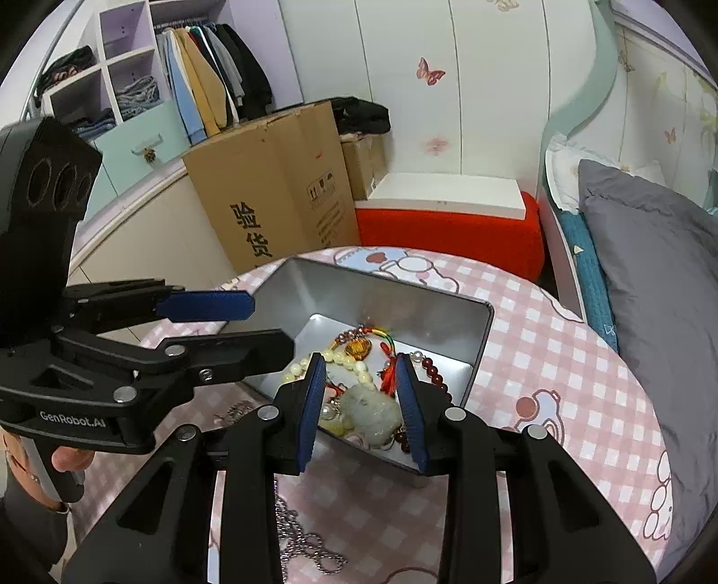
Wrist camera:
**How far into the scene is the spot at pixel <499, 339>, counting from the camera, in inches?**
7.4 in.

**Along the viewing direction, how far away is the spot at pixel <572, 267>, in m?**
0.612 m.

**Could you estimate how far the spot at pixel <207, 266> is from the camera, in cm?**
96.4 cm.

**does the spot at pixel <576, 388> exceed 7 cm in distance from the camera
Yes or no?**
Yes.

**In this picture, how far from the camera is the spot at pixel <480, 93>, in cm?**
83.5 cm.

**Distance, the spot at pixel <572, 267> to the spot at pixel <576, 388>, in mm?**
664 mm.

